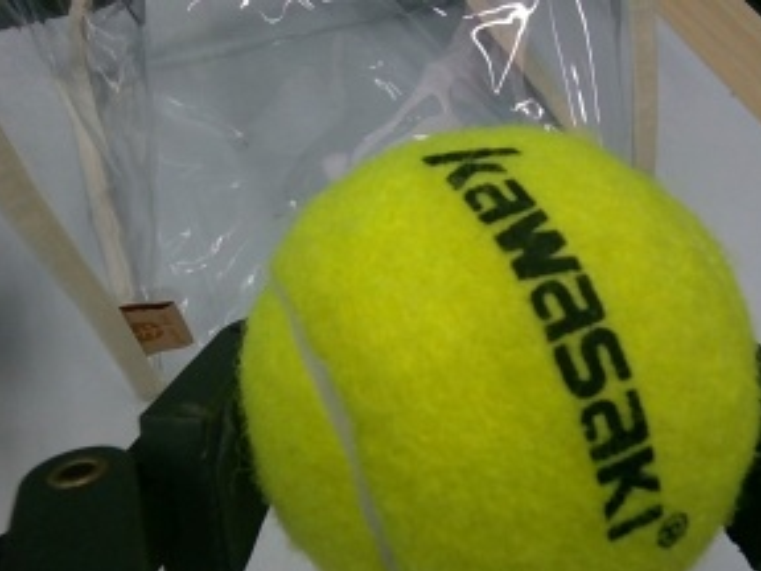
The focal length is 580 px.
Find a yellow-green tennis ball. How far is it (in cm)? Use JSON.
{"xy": [503, 384], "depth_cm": 5.3}
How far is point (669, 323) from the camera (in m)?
0.057
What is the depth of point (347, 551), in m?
0.061
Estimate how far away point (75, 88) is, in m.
0.315
